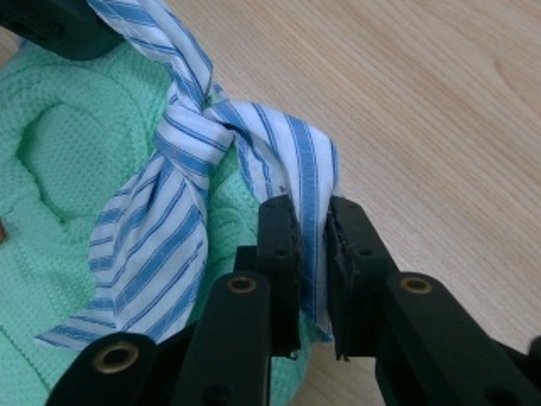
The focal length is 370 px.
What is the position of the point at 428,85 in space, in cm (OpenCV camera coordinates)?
(6.8, -5.0, 15.5)

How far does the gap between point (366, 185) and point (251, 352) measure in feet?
0.355

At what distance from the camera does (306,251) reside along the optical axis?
0.277ft

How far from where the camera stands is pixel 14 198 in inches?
5.19

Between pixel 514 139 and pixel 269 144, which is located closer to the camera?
pixel 269 144

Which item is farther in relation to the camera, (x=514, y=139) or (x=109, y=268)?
(x=514, y=139)

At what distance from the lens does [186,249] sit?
9.5 cm

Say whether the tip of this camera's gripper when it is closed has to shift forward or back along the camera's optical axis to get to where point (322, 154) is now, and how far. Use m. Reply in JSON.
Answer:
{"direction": "back", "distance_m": 0.030}

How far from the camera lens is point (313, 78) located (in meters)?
0.161

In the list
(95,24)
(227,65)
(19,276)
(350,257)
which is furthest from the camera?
(227,65)

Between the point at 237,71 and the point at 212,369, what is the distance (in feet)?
0.464

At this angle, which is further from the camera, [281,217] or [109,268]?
[109,268]

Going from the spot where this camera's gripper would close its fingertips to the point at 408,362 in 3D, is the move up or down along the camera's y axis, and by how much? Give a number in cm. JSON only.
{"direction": "down", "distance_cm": 2.0}

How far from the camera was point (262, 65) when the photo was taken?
6.49 inches

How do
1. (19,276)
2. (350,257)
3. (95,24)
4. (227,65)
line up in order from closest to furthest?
1. (350,257)
2. (95,24)
3. (19,276)
4. (227,65)

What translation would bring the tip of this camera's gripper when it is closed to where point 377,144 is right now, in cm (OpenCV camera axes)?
(3.4, -3.1, 4.0)

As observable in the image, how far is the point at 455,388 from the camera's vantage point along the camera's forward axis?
0.046 m

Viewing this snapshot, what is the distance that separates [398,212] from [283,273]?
0.289 feet

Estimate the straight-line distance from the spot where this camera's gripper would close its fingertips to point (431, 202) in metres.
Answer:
0.063

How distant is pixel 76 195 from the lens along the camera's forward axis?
5.09 inches

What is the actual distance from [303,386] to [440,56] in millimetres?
147

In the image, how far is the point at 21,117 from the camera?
0.117m

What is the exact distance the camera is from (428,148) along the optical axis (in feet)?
0.490

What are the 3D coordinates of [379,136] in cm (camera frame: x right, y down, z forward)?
(4.6, -2.8, 15.3)

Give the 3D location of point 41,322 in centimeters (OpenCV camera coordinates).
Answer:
(-7.8, 4.1, 12.6)

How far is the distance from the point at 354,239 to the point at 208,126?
0.142 ft

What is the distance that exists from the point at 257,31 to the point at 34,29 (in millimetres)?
92
